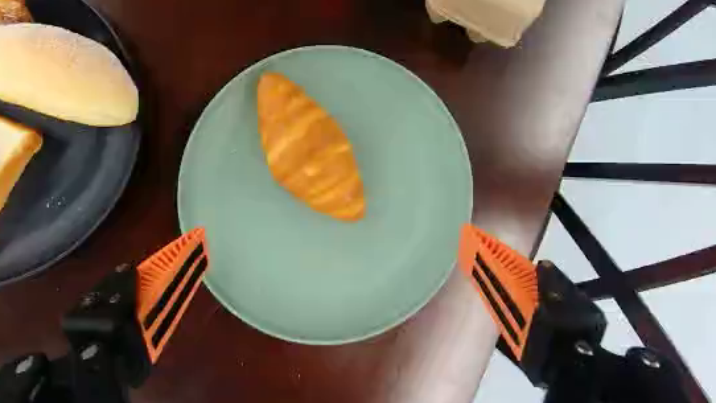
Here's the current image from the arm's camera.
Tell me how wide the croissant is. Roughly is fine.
7 cm
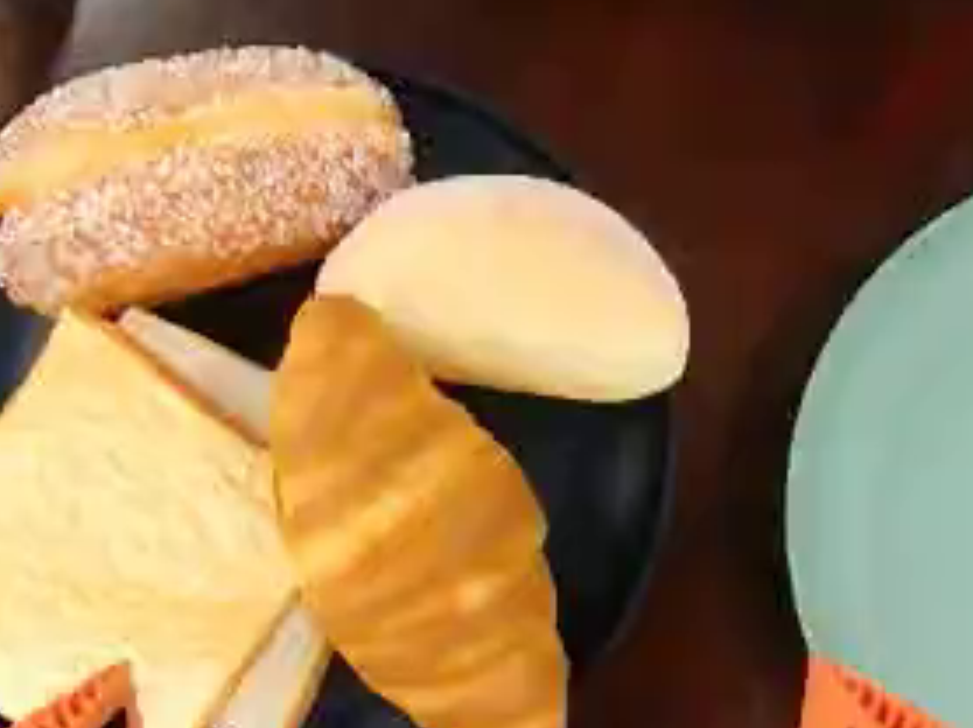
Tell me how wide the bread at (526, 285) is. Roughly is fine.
6 cm
